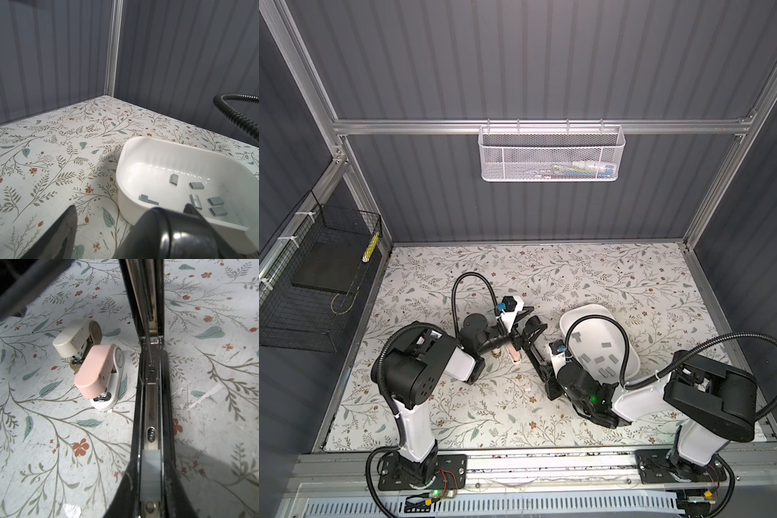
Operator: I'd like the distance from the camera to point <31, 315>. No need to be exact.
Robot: approximately 31 centimetres
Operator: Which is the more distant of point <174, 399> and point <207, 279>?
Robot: point <207, 279>
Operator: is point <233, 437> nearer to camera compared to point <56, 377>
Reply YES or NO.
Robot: YES
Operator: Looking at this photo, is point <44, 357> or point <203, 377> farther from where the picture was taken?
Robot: point <44, 357>
